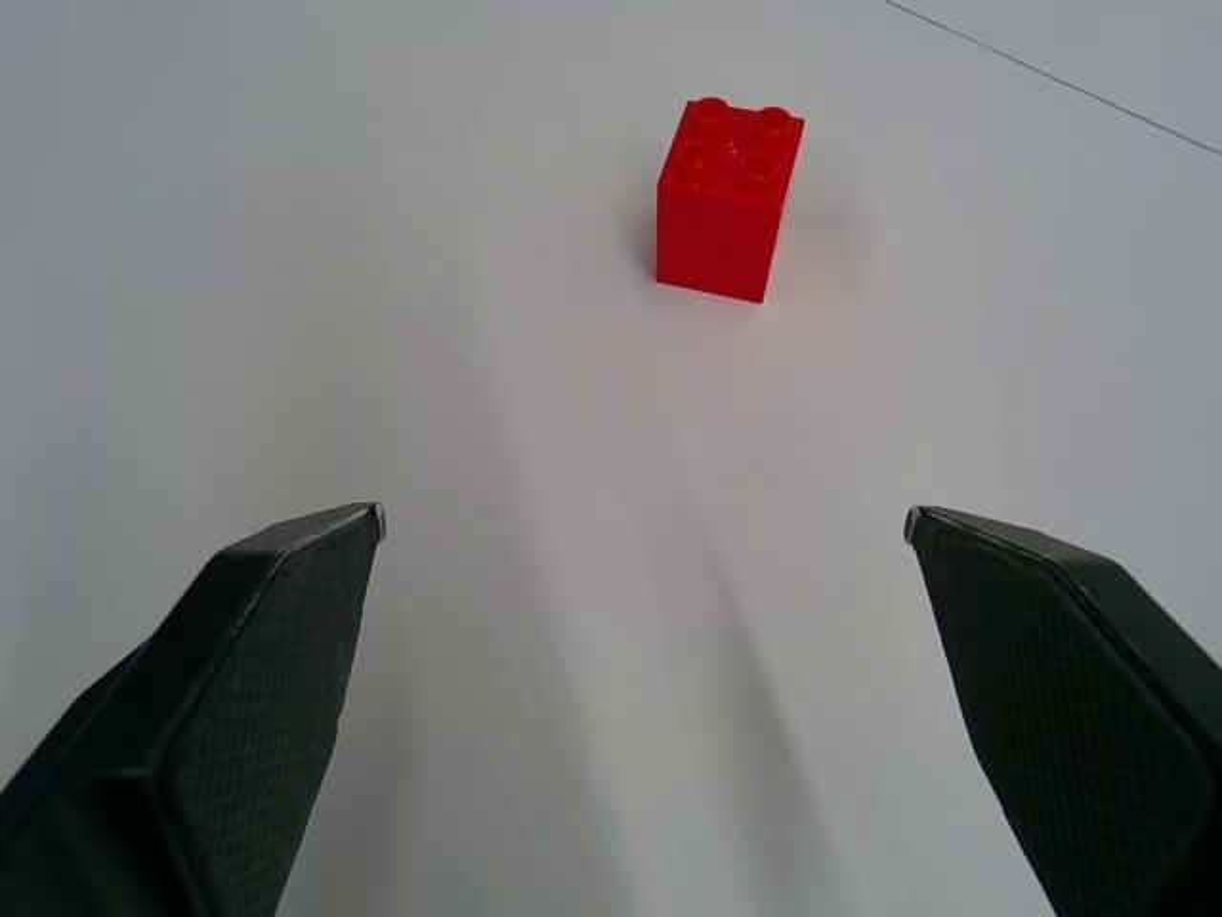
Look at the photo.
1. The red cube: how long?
It measures roughly 4.8 cm.
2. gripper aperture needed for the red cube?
Looks like 3.1 cm.
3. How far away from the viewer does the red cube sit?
Around 18.4 cm.
